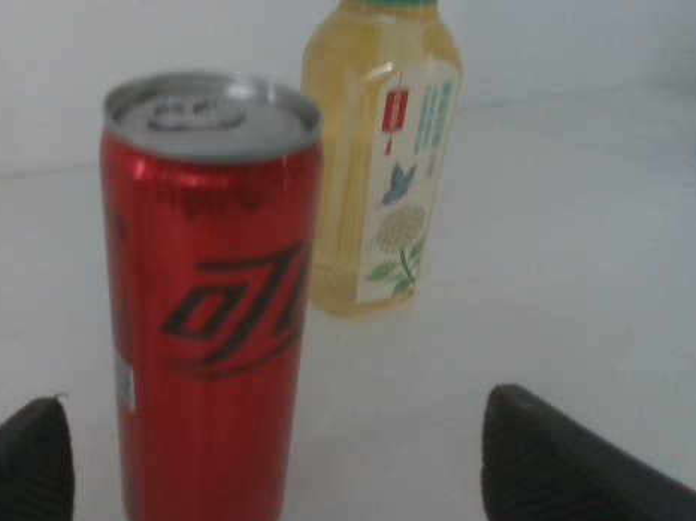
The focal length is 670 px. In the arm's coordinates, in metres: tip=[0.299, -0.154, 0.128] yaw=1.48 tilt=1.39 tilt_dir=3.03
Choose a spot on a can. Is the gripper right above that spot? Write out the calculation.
Can: at (211, 151)
Where the gripper would land: below the picture
Offset right in the picture ≈ -0.015 m
Offset up in the picture ≈ 0.056 m
Picture right, in the arm's axes = (cos(yaw), sin(yaw)) = (cos(1.48), sin(1.48)) = (0.091, 0.996)
Picture up, in the arm's axes = (-sin(yaw), cos(yaw)) = (-0.996, 0.091)
Move = offset right × picture right + offset up × picture up = -0.015 × (0.091, 0.996) + 0.056 × (-0.996, 0.091) = (-0.057, -0.010) m
Target = tip + move = (0.299, -0.154) + (-0.057, -0.010) = (0.242, -0.164) m
Distance to move = √((-0.057)² + (-0.010)²) = 0.058 m
Lined up (within 0.02 m)? 0.058 ≥ 0.02, so no
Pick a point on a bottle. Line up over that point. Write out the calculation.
Bottle: at (380, 58)
Where the gripper would land: below the picture
Offset right in the picture ≈ 0.049 m
Offset up in the picture ≈ 0.194 m
Picture right, in the arm's axes = (cos(yaw), sin(yaw)) = (cos(1.48), sin(1.48)) = (0.091, 0.996)
Picture up, in the arm's axes = (-sin(yaw), cos(yaw)) = (-0.996, 0.091)
Move = offset right × picture right + offset up × picture up = 0.049 × (0.091, 0.996) + 0.194 × (-0.996, 0.091) = (-0.189, 0.066) m
Target = tip + move = (0.299, -0.154) + (-0.189, 0.066) = (0.110, -0.088) m
Distance to move = √((-0.189)² + 0.066²) = 0.200 m
Already lined up (within 0.02 m)? 0.200 ≥ 0.02, so no
